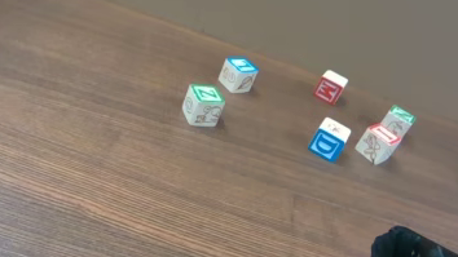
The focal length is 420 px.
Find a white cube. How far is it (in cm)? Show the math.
Position in the image: (202, 106)
Edges: (203, 84), (203, 125)
Apparent size = 125 - 84 = 41 px
Physical size ~ 4.2 cm
Distance = focal length * physical size / apparent size = 420 * 4.2 / 41 = 43.0 cm
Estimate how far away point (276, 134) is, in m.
0.46
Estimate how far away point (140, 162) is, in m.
0.36
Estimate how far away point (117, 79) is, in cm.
45.8
